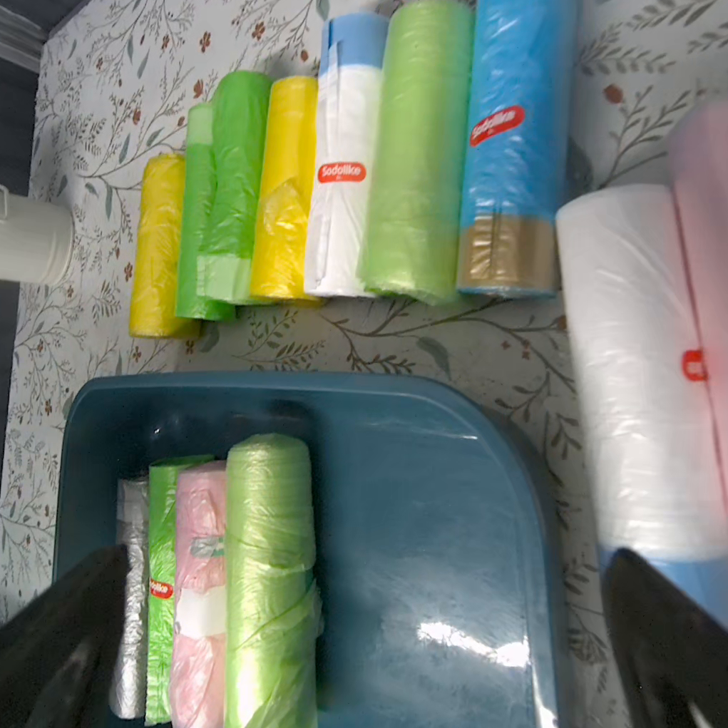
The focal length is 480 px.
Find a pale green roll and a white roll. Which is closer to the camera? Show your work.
Pale green roll: at (424, 99), depth ≈ 22.5 cm
White roll: at (629, 309), depth ≈ 16.9 cm
Compare the depths: 16.9 < 22.5
Closer to the camera: white roll
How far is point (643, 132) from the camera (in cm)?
20.8
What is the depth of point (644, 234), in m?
0.169
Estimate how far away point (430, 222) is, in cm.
21.9
